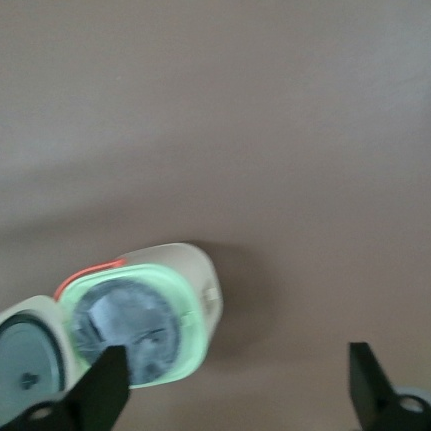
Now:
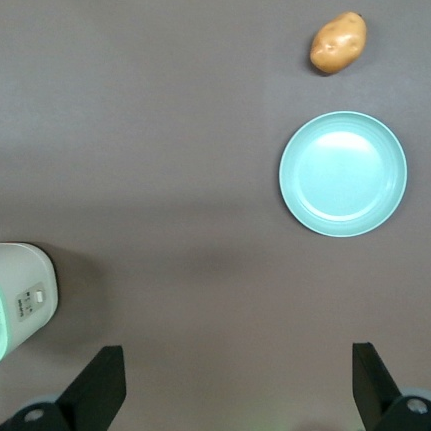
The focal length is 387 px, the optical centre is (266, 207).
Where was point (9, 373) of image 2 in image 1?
[175, 388]
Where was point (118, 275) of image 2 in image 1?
[281, 261]
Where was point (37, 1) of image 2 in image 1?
out of view
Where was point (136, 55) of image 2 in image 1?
[271, 16]
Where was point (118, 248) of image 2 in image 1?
[277, 231]
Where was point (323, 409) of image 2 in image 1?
out of view
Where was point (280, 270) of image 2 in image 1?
out of view
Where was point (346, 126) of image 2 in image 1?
out of view
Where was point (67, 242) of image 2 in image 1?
[221, 234]
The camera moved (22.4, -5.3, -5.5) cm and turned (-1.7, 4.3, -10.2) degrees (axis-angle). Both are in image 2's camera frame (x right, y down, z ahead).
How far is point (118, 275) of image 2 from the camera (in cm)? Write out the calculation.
Match in image 1: (281, 261)
Lens distortion: small
Corrected for the turn = (281, 261) rotated by (1.7, -4.3, 10.2) degrees = (243, 249)
Disparity in x = 243 - 118 = 125 px
Pixels from centre = 243 - 266 = -23 px
Depth = (focal length * move right - pixels from centre * move ahead) / disparity = (387 * 22.4 - (-23) * (-5.5)) / 125 = (8668.8 - 126.5) / 125 = 8542.3 / 125 = 68.3 cm
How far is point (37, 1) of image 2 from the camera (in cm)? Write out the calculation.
Match in image 1: out of view, so can't triangulate
Estimated depth ≈ 60.7 cm
